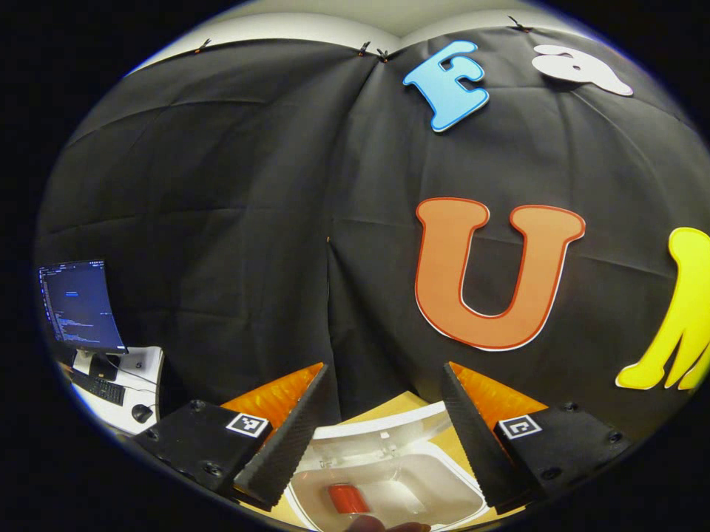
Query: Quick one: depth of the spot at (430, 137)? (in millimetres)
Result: The depth of the spot at (430, 137) is 435 millimetres.
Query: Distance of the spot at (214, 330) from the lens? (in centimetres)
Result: Along the camera's viewing axis, the spot at (214, 330) is 62.3 centimetres out.
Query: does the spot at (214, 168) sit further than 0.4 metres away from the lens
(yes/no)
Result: Yes
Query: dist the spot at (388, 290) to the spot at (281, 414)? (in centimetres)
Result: A straight line from the spot at (388, 290) to the spot at (281, 414) would be 44.6 centimetres long.
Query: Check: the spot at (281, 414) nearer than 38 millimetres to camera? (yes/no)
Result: No
